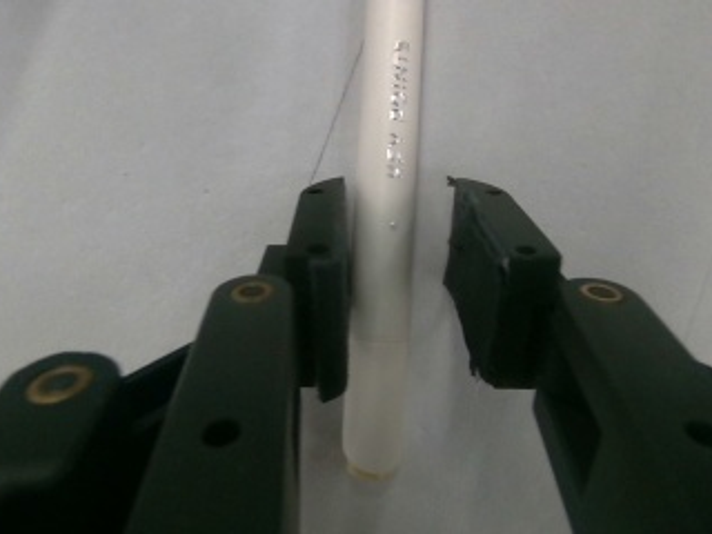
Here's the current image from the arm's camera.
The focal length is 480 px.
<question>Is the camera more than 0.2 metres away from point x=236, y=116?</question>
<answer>No</answer>
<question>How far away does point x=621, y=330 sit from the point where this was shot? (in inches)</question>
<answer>Approximately 2.6 inches</answer>
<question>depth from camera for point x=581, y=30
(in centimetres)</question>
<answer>Approximately 10.8 centimetres</answer>
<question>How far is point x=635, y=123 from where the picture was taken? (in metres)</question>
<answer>Approximately 0.108 metres</answer>
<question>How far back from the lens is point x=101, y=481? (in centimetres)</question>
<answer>Approximately 5.6 centimetres</answer>
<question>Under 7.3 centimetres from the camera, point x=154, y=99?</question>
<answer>No</answer>
